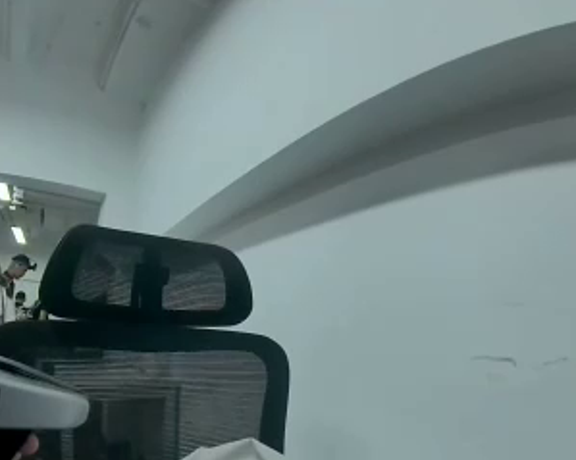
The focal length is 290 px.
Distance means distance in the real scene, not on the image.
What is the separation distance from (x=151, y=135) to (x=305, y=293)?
1.80 metres

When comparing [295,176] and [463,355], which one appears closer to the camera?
[463,355]

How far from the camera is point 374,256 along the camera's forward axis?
2.177ft

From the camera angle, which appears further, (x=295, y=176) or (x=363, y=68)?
(x=295, y=176)

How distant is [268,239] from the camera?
3.195 feet

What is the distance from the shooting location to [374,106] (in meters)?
0.66

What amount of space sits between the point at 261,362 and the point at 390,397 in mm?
286

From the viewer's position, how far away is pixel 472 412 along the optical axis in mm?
399

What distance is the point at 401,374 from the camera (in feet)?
1.72

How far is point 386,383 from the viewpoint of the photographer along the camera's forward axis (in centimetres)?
54.1

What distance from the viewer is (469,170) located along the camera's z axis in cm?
55.4

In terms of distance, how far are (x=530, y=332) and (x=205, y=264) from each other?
0.57 metres

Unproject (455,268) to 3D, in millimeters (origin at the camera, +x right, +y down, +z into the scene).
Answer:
(320, 60, 521)

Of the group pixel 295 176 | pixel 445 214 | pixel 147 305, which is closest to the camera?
pixel 147 305

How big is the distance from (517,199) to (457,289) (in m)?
0.20

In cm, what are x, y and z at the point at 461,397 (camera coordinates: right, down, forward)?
(32.2, 27.9, 42.5)

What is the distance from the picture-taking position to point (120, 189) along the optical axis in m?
2.02

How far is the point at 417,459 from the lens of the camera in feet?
1.41

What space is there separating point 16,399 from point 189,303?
0.37 metres

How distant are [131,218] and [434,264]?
1964 mm

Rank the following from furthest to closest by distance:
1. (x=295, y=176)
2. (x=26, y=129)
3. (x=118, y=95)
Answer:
(x=118, y=95), (x=26, y=129), (x=295, y=176)

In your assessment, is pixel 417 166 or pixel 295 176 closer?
pixel 417 166

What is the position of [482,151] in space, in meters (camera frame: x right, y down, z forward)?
(0.379, -0.172, 0.540)
